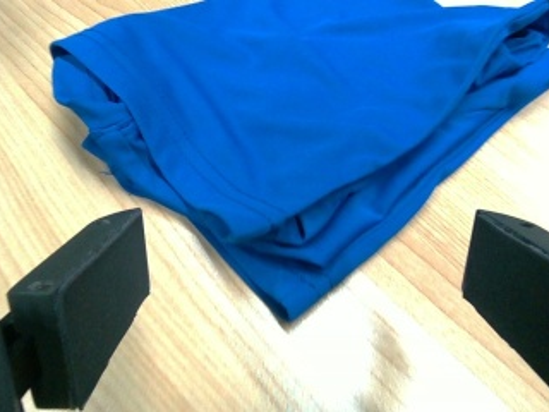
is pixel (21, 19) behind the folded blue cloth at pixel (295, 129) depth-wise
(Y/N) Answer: Y
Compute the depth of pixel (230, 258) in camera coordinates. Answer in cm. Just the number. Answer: 14.1
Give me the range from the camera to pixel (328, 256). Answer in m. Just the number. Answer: 0.135
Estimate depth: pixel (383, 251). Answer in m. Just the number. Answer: 0.146
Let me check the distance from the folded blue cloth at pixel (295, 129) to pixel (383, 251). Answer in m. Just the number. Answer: 0.070
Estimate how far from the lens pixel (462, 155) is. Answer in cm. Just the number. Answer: 17.0
